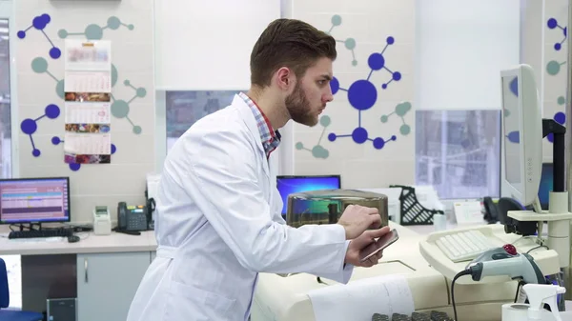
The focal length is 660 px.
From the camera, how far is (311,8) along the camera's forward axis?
14.5ft

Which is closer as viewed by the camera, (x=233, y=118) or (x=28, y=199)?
(x=233, y=118)

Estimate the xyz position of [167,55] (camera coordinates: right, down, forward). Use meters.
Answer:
(-0.81, -0.72, 4.49)

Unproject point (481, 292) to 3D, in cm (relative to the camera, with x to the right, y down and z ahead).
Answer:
(57, 39, 191)

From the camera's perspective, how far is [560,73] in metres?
4.89

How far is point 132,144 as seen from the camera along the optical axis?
4.38 m

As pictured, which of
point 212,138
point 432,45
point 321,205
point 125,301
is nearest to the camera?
point 212,138

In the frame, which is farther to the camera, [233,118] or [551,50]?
[551,50]

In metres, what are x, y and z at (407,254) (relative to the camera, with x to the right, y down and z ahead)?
(0.43, 0.33, 2.30)

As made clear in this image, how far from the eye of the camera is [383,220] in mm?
1960

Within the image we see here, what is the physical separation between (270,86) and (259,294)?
30.4 inches

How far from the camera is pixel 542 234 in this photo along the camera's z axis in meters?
2.01

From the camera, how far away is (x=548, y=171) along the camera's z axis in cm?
329

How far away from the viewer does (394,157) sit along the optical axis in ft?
15.2

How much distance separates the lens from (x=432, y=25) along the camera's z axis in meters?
4.81

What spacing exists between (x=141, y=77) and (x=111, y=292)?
4.64 ft

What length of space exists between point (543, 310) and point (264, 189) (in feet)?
2.39

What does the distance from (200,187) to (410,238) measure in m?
1.36

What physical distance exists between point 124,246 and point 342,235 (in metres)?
2.54

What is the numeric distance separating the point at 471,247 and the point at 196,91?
3.11 metres

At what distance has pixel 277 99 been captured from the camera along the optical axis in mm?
1685

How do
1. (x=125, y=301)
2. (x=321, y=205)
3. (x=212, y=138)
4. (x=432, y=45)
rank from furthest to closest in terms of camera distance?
(x=432, y=45)
(x=125, y=301)
(x=321, y=205)
(x=212, y=138)

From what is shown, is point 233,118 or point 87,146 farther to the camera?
point 87,146
